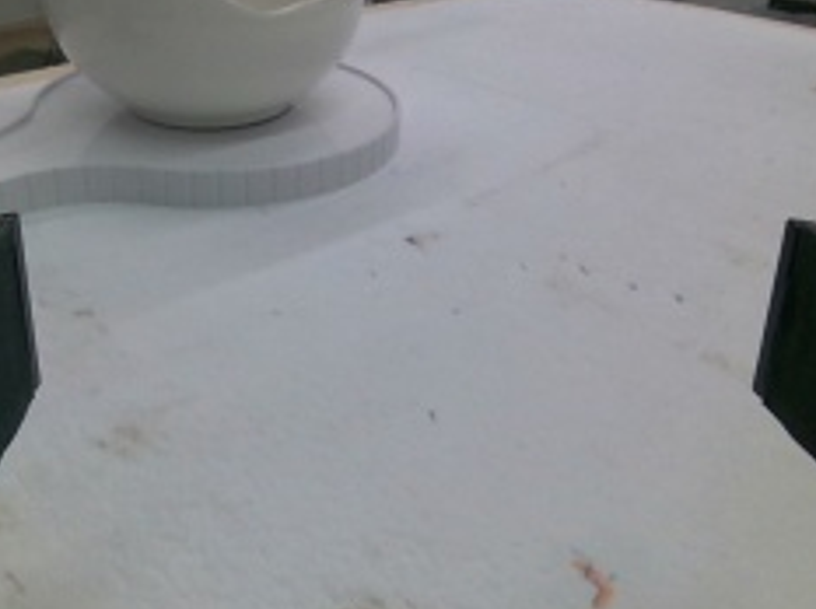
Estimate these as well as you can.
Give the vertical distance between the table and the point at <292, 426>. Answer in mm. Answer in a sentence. Relative to the table, the height of the point at <292, 426> is 0 millimetres.
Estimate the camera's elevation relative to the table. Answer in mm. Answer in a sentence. The lens's height over the table is 135 millimetres.
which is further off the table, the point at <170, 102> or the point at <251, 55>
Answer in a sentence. Of the point at <170, 102> and the point at <251, 55>, the point at <251, 55> is higher.
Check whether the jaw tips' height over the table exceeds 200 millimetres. No.
